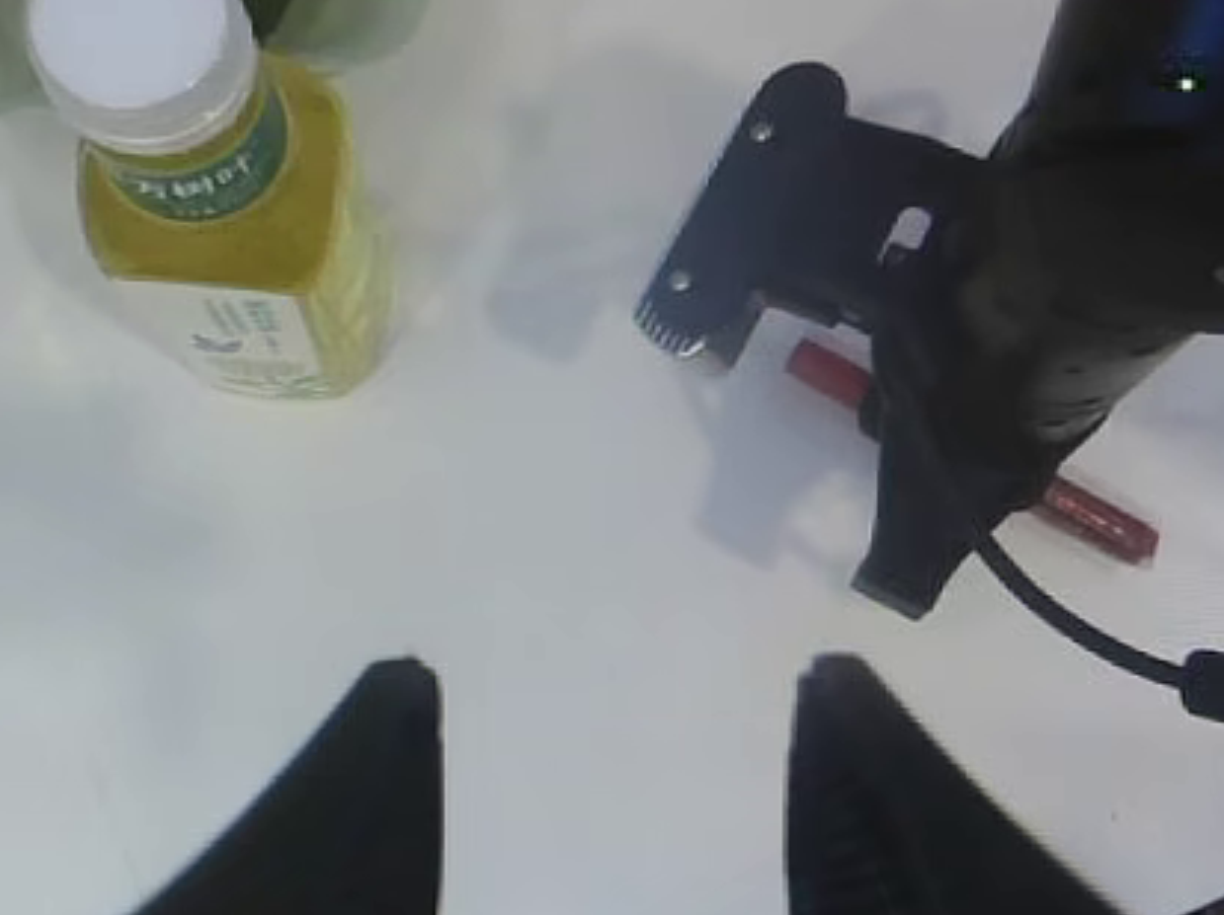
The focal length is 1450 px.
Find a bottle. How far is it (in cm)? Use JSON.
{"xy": [238, 244], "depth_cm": 33.6}
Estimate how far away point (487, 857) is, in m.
0.440
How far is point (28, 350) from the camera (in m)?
0.467
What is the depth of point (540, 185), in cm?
49.0
